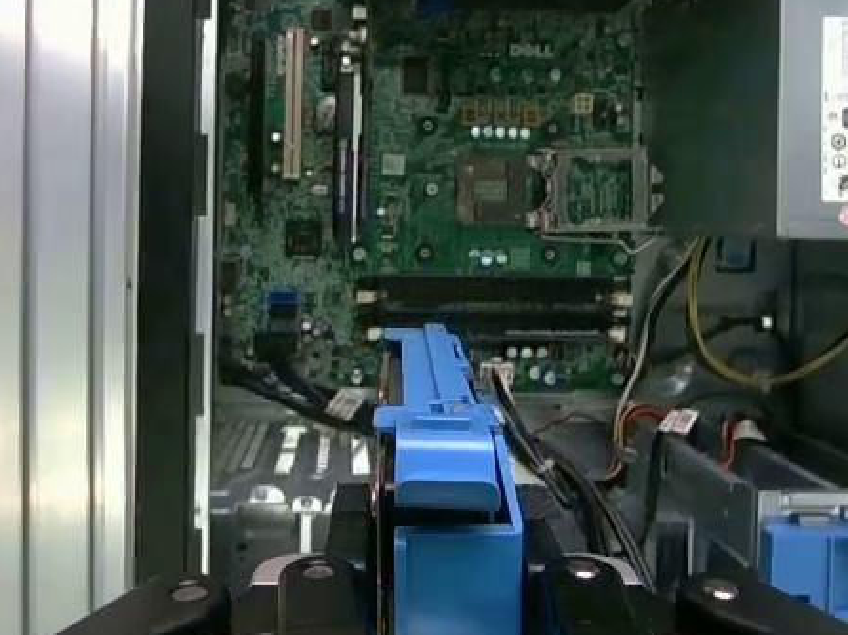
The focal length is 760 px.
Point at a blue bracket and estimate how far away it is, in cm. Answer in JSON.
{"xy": [458, 565], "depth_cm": 12.6}
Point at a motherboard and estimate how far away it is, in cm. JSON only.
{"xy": [427, 168], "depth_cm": 44.6}
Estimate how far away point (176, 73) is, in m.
0.284
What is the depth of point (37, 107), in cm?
45.3
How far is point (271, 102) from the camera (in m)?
0.437
